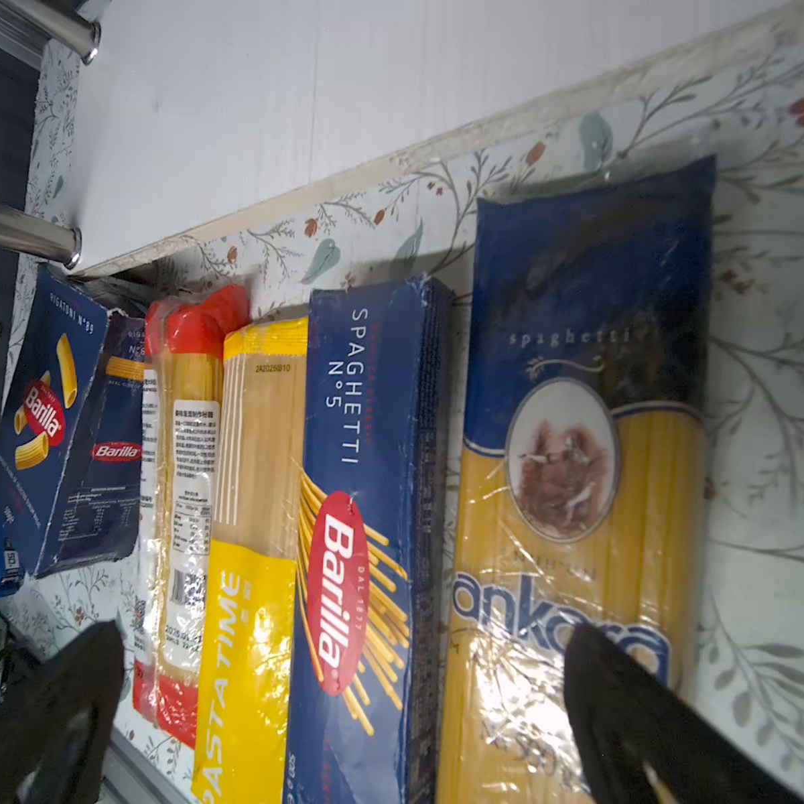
Is the narrow spaghetti box @ (364, 654) at a distance of less than 3.4 in from the tips of the gripper fingers? Answer yes or no. no
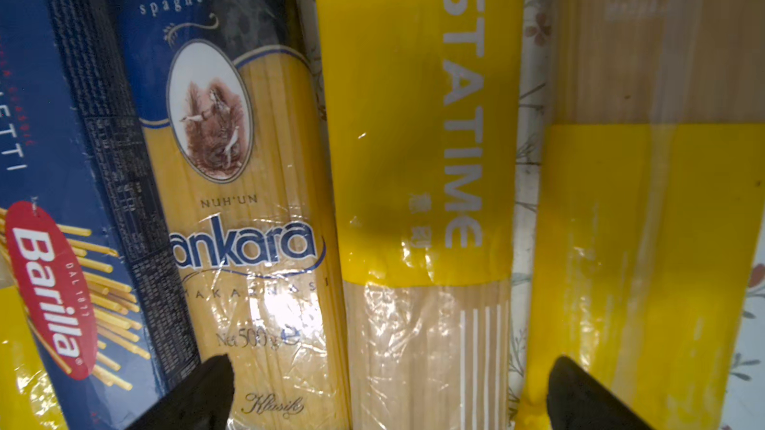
Is the narrow spaghetti box @ (44, 121) at a distance of less than 9.9 in from the tips of the gripper fingers? Answer yes or no. yes
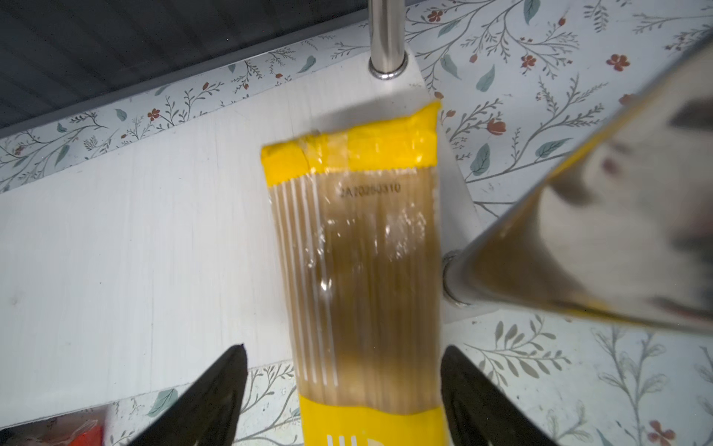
Is the tabletop PASTATIME bag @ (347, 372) at a distance of less than 0.5 in from the tips of the gripper fingers? Answer yes or no. no
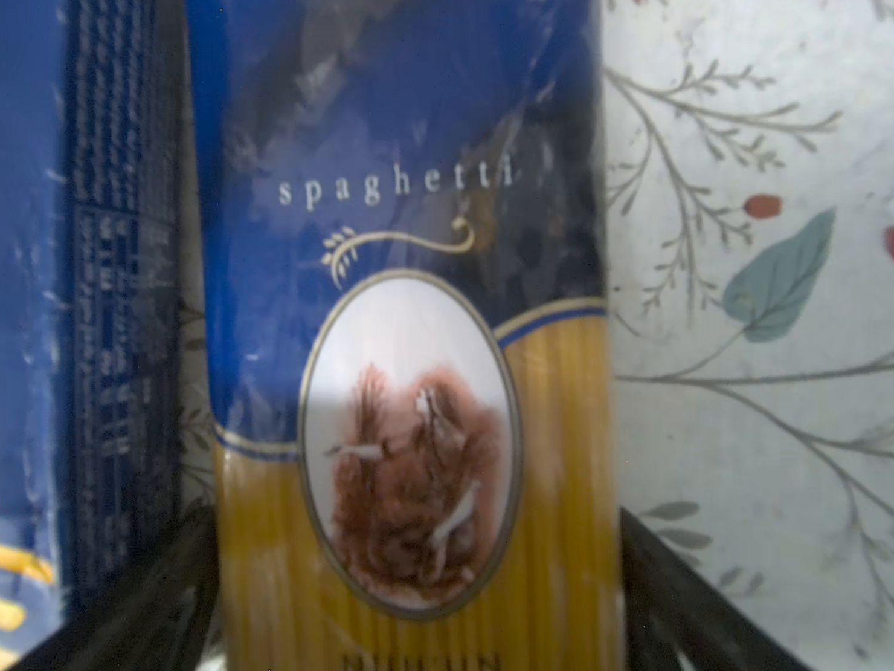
Is the spaghetti box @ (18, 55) at a distance of less than 2 in from the tips of the gripper fingers? Answer yes or no. no
